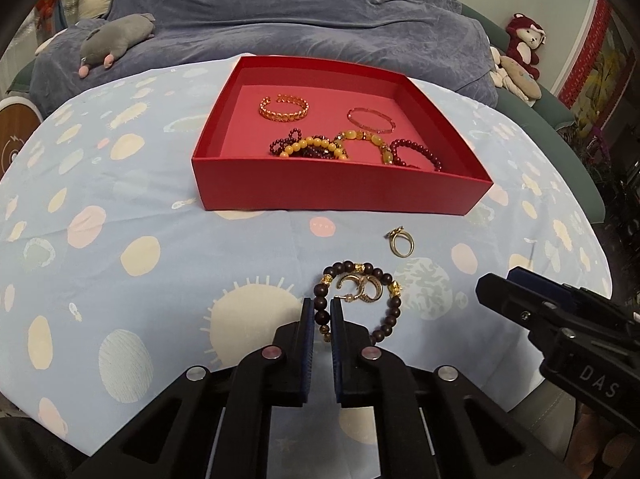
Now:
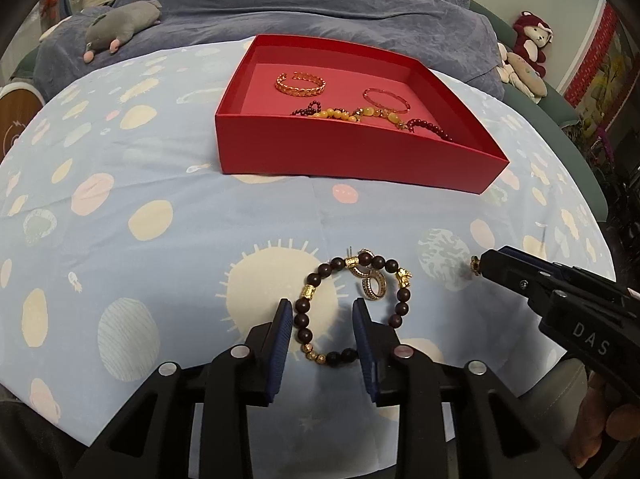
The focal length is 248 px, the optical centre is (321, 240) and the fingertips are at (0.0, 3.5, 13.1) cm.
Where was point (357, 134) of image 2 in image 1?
[333, 171]
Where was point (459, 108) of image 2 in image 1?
[445, 128]
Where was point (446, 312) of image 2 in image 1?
[422, 341]
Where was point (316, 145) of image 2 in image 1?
[292, 183]
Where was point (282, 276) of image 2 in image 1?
[260, 312]
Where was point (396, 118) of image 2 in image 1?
[379, 140]
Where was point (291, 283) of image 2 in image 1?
[268, 318]
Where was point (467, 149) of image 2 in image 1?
[449, 176]
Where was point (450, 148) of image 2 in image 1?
[430, 177]
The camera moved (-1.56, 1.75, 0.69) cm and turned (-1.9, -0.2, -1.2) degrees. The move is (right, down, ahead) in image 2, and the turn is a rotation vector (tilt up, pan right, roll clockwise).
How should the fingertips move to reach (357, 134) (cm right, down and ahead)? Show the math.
In image 1: (333, 171)
Lens distortion: too large to triangulate
Depth by eye ≈ 14.7 cm
Right of the camera ≈ 2.3 cm
Down from the camera ≈ -6.8 cm
Offset = (right, down, depth) − fingertips = (2.3, -6.8, 14.7) − (0.0, 3.5, 13.1) = (2.3, -10.3, 1.6) cm
Between the fingers? no
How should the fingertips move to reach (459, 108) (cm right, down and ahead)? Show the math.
In image 1: (445, 128)
Lens distortion: too large to triangulate
Depth by eye ≈ 22.6 cm
Right of the camera ≈ 16.0 cm
Down from the camera ≈ -15.4 cm
Offset = (right, down, depth) − fingertips = (16.0, -15.4, 22.6) − (0.0, 3.5, 13.1) = (16.0, -18.9, 9.5) cm
Between the fingers? no
